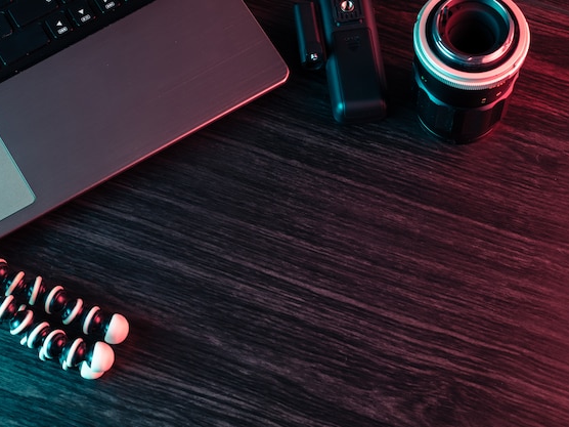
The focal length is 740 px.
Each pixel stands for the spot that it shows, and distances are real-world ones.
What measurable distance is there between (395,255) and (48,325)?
0.29 meters

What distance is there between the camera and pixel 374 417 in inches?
22.8

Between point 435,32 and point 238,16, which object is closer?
point 435,32

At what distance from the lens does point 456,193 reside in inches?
24.7

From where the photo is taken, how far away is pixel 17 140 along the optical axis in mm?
640

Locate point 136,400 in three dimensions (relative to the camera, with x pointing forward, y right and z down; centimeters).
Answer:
(60, -12, 15)

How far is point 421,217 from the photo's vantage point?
623 mm

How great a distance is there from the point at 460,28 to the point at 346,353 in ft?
0.88

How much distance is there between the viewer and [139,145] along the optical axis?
2.09 ft

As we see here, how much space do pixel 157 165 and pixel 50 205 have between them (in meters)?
0.10

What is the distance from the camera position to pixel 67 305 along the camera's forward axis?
605 mm

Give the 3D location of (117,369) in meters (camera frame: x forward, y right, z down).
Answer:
(0.60, -0.14, 0.13)

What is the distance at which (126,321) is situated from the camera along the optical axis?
61 centimetres

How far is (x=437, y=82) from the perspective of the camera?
554mm

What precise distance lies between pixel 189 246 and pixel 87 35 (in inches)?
8.3

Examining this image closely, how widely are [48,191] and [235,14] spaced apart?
8.8 inches

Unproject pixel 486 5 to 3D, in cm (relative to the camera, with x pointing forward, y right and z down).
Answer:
(56, 15, -16)

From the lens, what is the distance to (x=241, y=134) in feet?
2.16

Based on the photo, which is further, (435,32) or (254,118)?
(254,118)

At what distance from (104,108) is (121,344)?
20 centimetres
